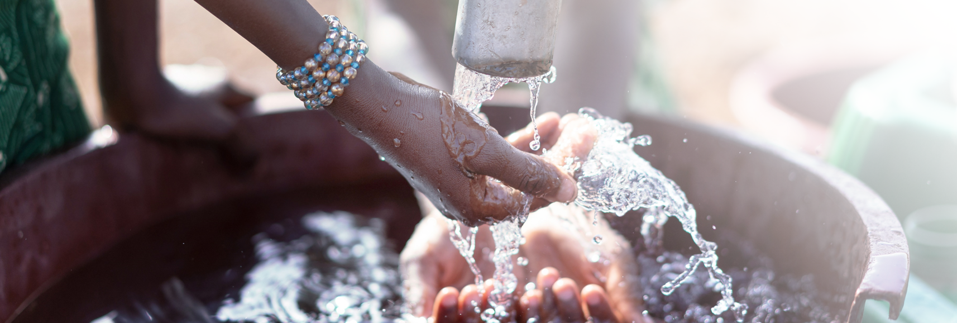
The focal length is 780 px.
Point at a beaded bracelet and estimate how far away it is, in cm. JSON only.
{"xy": [326, 67], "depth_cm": 52.8}
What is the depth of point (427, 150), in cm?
56.3
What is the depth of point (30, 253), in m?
0.693
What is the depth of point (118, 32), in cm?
78.5
